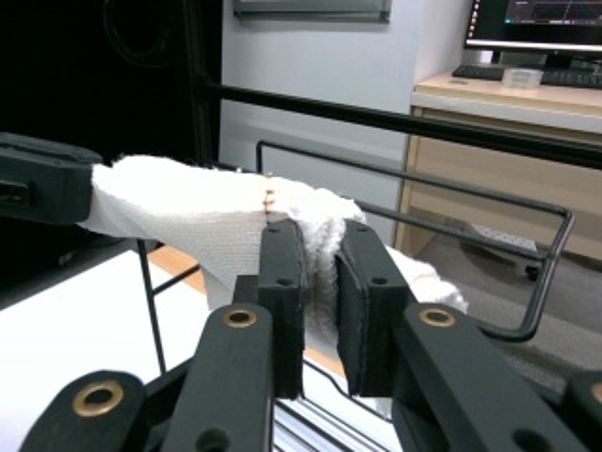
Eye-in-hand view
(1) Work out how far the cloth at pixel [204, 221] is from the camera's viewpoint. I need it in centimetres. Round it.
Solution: 13 cm.
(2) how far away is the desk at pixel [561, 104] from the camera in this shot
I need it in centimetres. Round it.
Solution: 109 cm.
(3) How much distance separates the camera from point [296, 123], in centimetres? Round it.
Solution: 160 cm.
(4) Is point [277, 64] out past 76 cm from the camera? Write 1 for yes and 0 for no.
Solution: 1
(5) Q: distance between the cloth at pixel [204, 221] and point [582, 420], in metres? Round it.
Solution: 0.10 m.
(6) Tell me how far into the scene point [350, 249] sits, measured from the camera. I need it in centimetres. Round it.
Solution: 9 cm.
